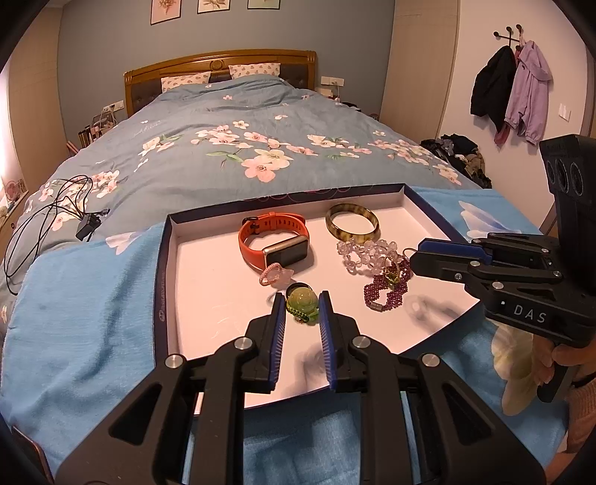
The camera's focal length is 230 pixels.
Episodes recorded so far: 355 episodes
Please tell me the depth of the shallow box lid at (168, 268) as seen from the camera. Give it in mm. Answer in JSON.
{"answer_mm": 177}
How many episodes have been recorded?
355 episodes
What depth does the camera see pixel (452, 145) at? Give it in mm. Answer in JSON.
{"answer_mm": 1282}
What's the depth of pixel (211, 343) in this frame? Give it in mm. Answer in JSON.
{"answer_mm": 146}
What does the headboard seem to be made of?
Brown wood
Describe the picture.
Black grippers are held over a shallow white tray of bracelets and a smartwatch on a bed with floral bedding, in a bedroom with coats hanging on the wall.
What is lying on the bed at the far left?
Thin black cables
